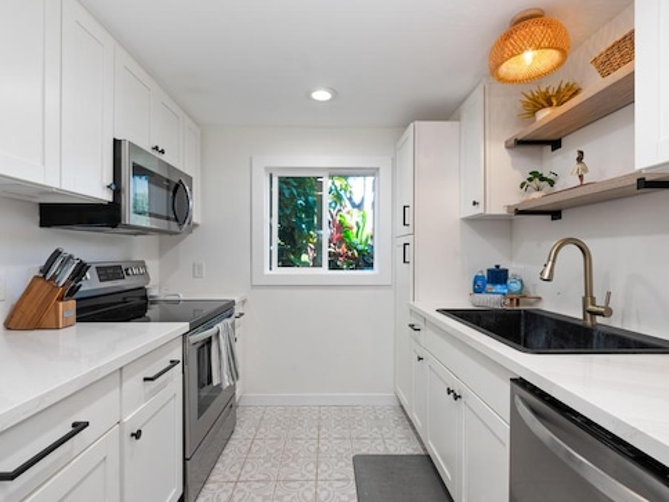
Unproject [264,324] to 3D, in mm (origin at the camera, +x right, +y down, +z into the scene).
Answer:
(-553, 596, 3205)

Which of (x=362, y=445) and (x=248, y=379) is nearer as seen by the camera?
(x=362, y=445)

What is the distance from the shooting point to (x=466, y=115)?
2.50 metres

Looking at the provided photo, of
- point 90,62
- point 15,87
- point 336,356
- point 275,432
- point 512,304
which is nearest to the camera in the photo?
point 15,87

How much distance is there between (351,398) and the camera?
3.14 m

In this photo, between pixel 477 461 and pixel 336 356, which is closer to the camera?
pixel 477 461

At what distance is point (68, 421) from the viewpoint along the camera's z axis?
1.05 meters

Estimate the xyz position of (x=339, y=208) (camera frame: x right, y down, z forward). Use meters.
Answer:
(0.05, -0.36, 3.37)

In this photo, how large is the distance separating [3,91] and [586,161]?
91.6 inches

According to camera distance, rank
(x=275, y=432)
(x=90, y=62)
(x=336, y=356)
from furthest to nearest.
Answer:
(x=336, y=356) > (x=275, y=432) > (x=90, y=62)

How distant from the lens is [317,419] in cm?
289

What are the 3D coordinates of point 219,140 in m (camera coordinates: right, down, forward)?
(-0.91, -0.88, 3.26)

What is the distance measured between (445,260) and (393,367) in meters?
1.09

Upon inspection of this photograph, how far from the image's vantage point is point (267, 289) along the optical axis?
3.22 meters

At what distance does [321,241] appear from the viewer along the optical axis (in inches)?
132

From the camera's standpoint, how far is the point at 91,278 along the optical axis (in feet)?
7.14

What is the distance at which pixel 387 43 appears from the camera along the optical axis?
6.42 ft

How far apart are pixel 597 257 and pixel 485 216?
0.73 metres

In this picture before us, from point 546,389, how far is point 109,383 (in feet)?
4.10

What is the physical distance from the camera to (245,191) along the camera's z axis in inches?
127

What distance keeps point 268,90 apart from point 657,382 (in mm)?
2449

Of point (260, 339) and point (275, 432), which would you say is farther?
point (260, 339)

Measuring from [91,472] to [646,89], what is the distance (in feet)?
6.30
